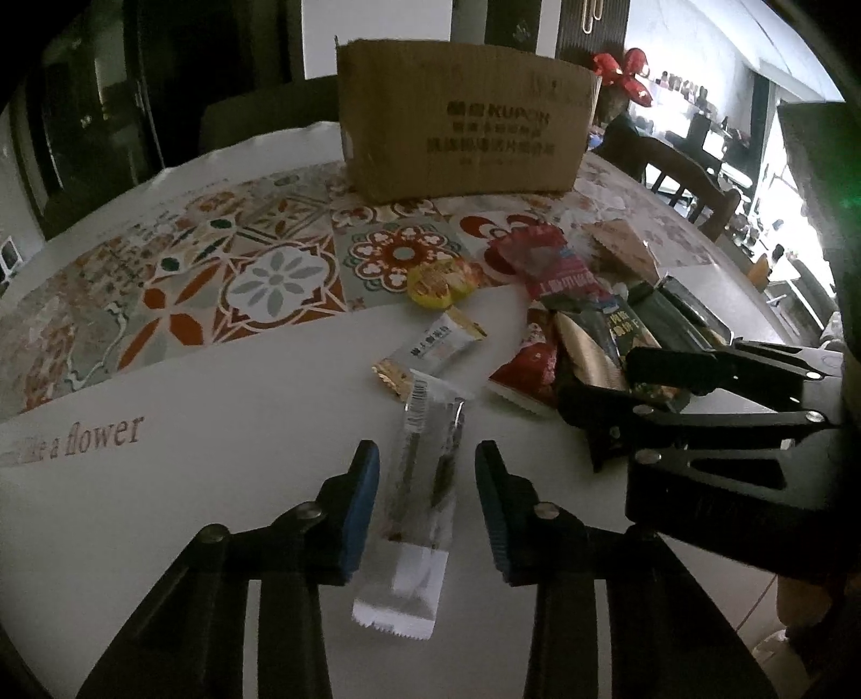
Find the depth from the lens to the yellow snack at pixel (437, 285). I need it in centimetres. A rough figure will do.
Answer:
18 centimetres
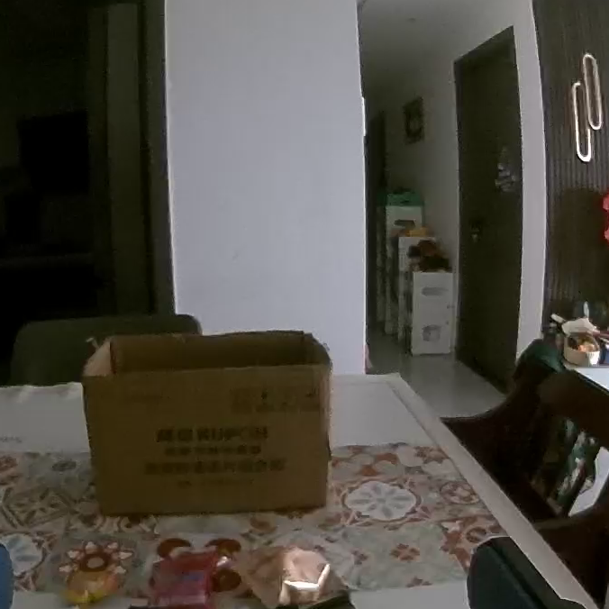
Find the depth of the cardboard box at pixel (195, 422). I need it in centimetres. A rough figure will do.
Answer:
50 centimetres
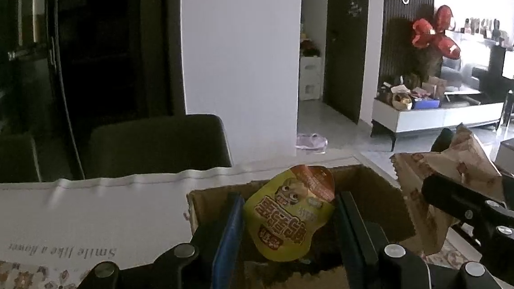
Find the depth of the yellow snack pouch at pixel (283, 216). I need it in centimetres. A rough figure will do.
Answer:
11 centimetres
